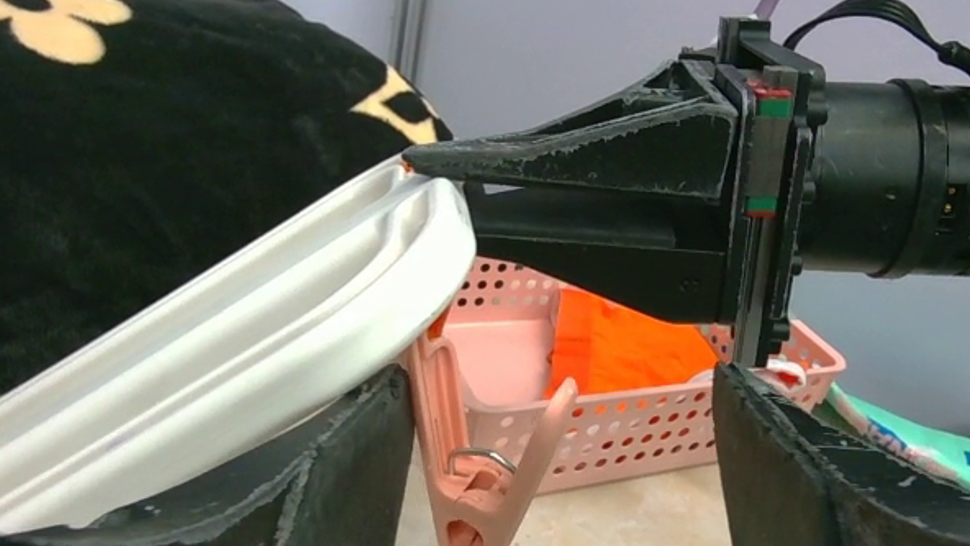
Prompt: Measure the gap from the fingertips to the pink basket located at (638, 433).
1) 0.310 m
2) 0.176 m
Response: 1

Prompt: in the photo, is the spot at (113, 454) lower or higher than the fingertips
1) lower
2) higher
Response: 1

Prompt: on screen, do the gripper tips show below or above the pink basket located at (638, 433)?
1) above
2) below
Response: 1

